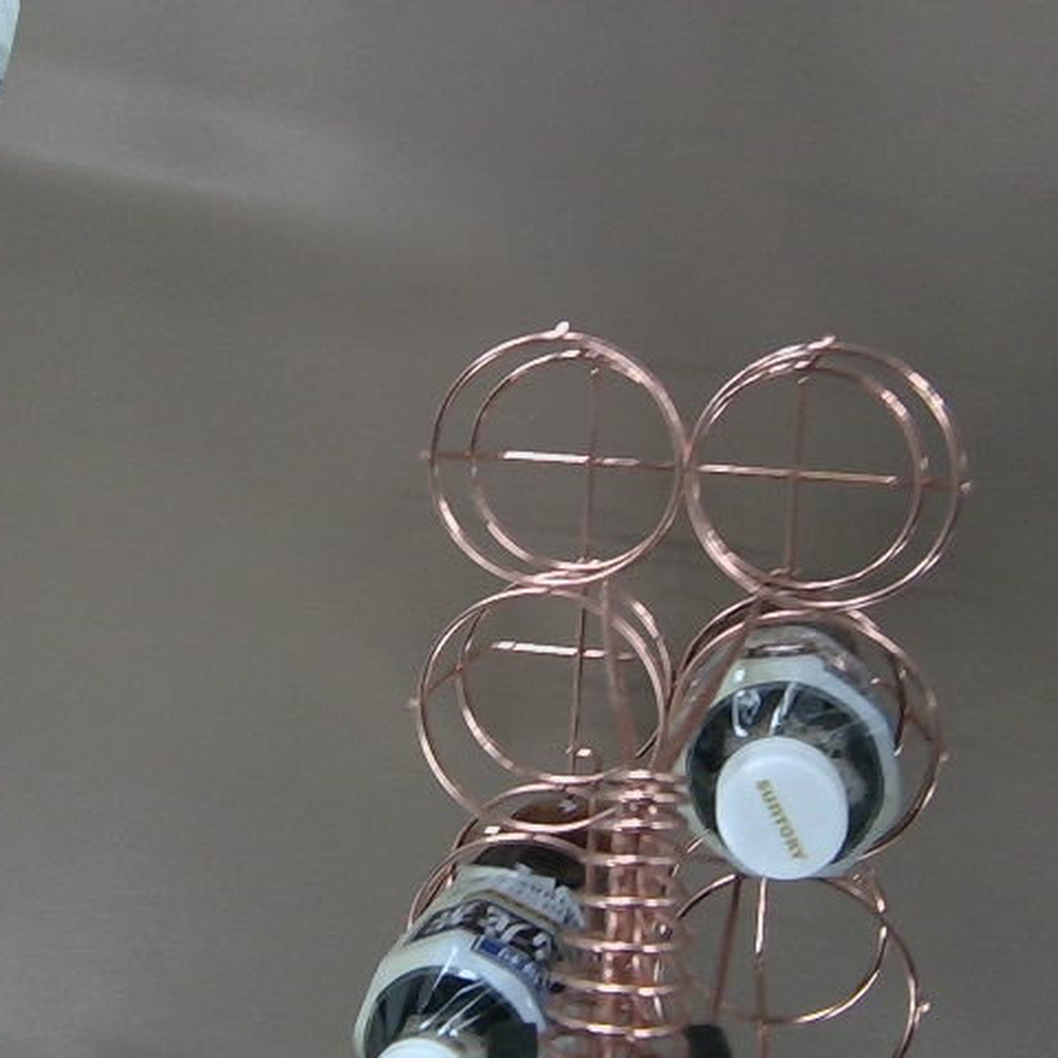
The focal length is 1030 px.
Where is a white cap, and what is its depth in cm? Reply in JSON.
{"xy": [781, 794], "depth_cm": 30.0}
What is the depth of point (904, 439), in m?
0.517
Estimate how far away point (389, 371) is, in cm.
54.1
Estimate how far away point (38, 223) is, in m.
0.558
